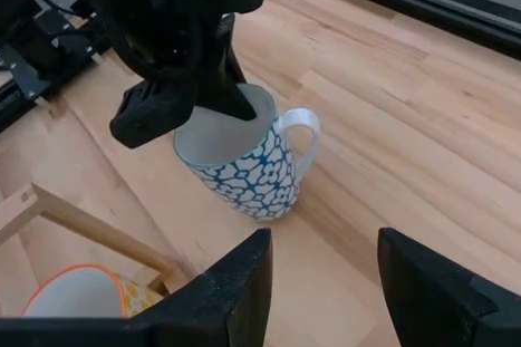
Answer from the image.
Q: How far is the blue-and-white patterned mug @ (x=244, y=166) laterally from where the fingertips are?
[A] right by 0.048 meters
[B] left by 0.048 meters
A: [B] left by 0.048 meters
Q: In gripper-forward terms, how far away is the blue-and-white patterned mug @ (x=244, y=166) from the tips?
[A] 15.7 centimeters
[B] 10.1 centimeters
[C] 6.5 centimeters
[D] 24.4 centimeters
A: [A] 15.7 centimeters
